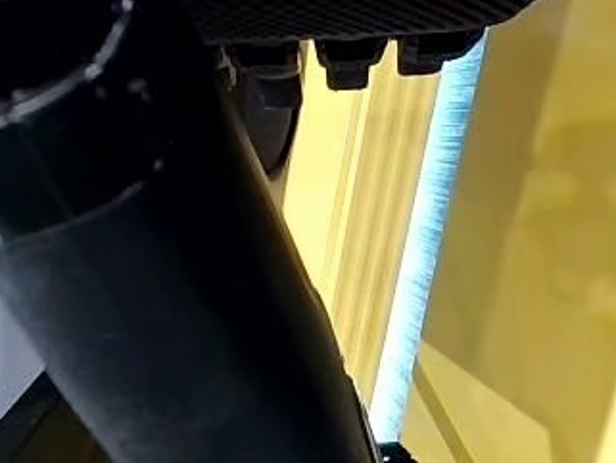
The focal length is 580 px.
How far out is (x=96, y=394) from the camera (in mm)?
70

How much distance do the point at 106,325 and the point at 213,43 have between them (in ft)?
0.136

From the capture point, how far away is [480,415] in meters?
0.793

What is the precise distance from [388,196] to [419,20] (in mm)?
295

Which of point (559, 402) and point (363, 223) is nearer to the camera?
point (363, 223)

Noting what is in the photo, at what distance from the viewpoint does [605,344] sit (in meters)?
0.626

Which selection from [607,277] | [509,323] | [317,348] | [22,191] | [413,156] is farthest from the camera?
[509,323]

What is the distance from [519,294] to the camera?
750 mm

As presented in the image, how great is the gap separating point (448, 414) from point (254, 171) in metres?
0.857

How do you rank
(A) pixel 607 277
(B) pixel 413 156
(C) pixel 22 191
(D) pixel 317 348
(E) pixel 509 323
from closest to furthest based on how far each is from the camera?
(C) pixel 22 191, (D) pixel 317 348, (B) pixel 413 156, (A) pixel 607 277, (E) pixel 509 323

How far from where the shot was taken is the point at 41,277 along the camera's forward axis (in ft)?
0.200

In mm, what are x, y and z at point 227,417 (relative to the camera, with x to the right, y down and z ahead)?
(-10, 23, 72)

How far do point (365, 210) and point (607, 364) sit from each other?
1.345 feet

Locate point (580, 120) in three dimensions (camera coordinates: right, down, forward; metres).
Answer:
(0.318, -0.131, 0.695)

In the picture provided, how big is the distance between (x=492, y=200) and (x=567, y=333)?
8.61 inches

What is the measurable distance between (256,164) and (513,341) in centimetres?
74.7

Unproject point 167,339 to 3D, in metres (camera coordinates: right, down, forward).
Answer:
(-0.016, 0.012, 0.066)

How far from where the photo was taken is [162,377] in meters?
0.068

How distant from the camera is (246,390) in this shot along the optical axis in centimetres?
7.1

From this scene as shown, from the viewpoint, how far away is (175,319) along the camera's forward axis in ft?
0.214

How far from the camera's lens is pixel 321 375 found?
7.9 cm

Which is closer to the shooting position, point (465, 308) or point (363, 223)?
point (363, 223)
